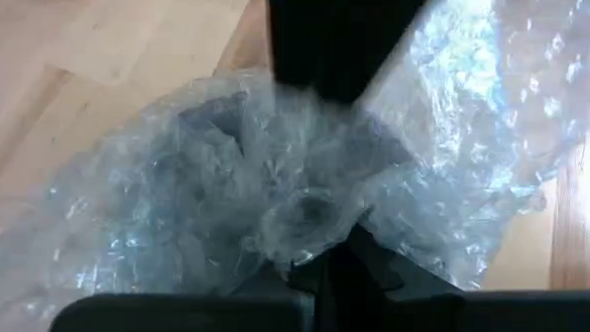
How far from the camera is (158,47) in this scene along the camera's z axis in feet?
0.588

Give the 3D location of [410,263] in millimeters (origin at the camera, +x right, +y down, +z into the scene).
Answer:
(25, 21, 68)

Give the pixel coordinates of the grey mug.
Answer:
(212, 126)

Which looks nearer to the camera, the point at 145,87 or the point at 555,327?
the point at 555,327

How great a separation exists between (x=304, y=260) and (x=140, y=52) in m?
0.160

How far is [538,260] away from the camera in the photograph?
15.7 centimetres

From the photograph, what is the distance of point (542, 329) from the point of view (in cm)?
3.6

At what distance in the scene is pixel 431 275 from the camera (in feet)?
0.207

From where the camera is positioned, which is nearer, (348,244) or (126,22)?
(348,244)

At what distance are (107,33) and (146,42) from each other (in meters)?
0.022

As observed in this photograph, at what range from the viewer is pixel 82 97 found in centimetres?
16.8

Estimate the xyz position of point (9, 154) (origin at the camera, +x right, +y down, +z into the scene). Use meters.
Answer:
(-0.136, -0.005, 0.157)

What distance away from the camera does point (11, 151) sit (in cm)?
15.8

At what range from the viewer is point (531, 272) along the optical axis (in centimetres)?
15.5

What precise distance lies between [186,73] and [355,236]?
0.137 m

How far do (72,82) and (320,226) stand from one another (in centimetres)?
15.7

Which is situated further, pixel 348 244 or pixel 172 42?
pixel 172 42

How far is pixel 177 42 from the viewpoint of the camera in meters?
0.181
